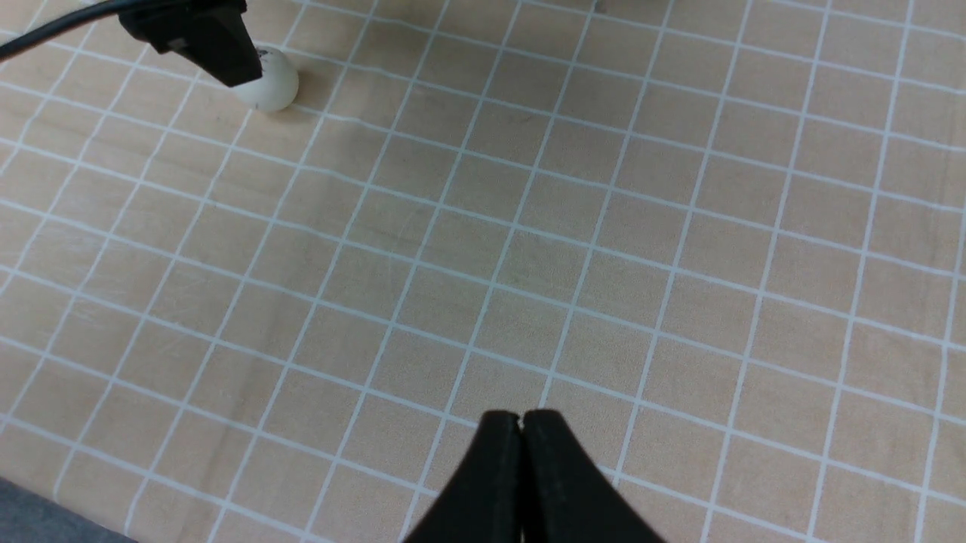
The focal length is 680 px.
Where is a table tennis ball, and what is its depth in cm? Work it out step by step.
Pixel: (266, 93)
Endpoints: (254, 109), (285, 55)
Span in the image = √((285 − 254)² + (109 − 55)²) = 62 px
True span ≈ 3.9 cm
Depth = focal length × true span / span in the image = 680 × 3.9 / 62 = 42.8 cm
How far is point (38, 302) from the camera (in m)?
0.418
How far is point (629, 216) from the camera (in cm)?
40.2
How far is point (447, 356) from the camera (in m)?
0.385
